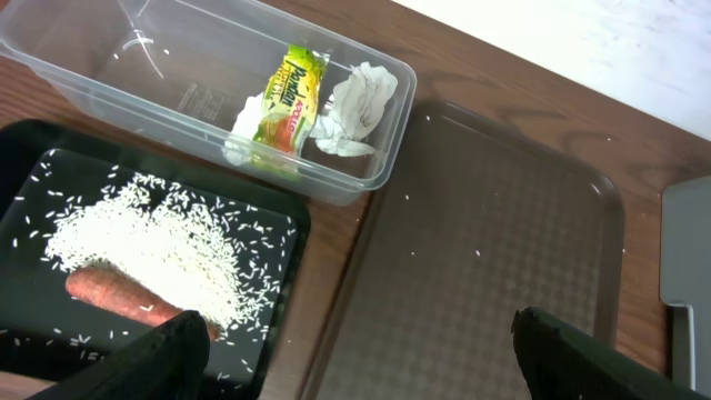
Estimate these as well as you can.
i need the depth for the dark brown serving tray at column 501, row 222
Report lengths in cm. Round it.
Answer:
42 centimeters
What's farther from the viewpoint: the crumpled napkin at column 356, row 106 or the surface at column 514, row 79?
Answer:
the surface at column 514, row 79
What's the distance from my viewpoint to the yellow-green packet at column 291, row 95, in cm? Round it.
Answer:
36 centimeters
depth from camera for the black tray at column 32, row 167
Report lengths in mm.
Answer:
331 millimeters
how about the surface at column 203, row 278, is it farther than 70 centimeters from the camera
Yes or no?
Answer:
no
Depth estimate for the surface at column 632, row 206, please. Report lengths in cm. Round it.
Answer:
47 centimeters
